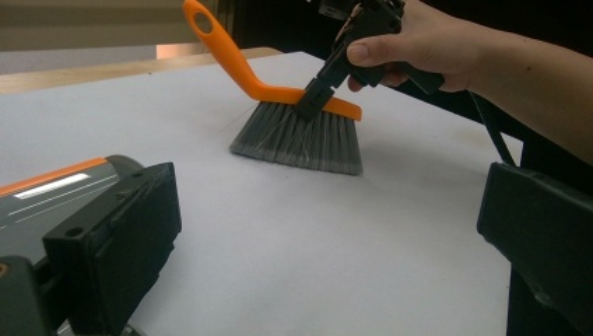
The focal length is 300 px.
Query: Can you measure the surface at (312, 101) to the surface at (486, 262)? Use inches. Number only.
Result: 8.4
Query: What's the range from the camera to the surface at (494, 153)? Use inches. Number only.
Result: 18.7
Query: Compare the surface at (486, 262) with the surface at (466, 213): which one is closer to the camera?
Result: surface at (486, 262)
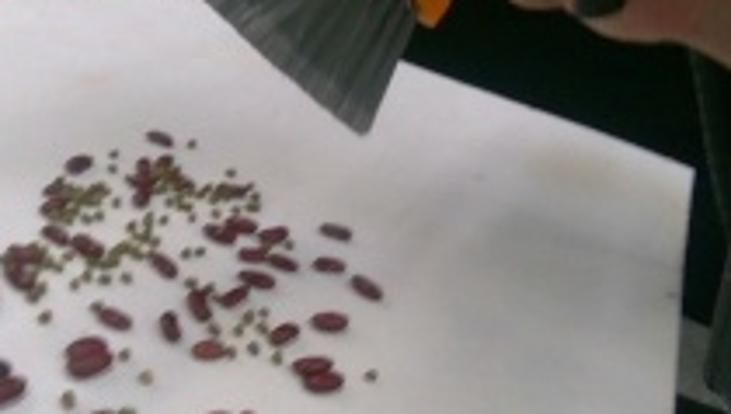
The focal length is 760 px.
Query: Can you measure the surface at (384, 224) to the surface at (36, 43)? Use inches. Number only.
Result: 10.7
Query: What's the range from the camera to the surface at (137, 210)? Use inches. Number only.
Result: 13.8
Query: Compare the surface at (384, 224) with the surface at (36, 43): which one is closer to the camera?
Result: surface at (384, 224)
